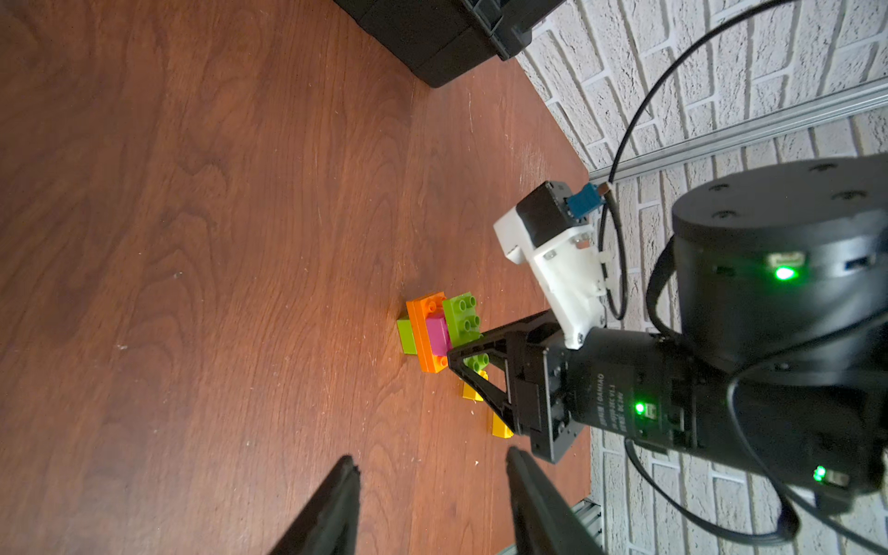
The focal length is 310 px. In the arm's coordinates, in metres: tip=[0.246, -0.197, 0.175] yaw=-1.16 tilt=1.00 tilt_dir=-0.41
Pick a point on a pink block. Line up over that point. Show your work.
Pink block: at (434, 332)
Going straight down, the gripper lands at: (248, 394)
Offset right in the image ≈ 0.130 m
Offset up in the image ≈ 0.037 m
Image right, in the arm's axes = (cos(yaw), sin(yaw)) = (cos(-1.16), sin(-1.16)) = (0.399, -0.917)
Image up, in the arm's axes = (-sin(yaw), cos(yaw)) = (0.917, 0.399)
Move = offset right * image right + offset up * image up = 0.130 * (0.399, -0.917) + 0.037 * (0.917, 0.399) = (0.086, -0.104) m
Goal = tip + move = (0.246, -0.197) + (0.086, -0.104) = (0.332, -0.301) m
Length of the move = sqrt(0.086^2 + (-0.104)^2) = 0.135 m
Already lined up (within 0.02 m)? 0.135 >= 0.02, so no
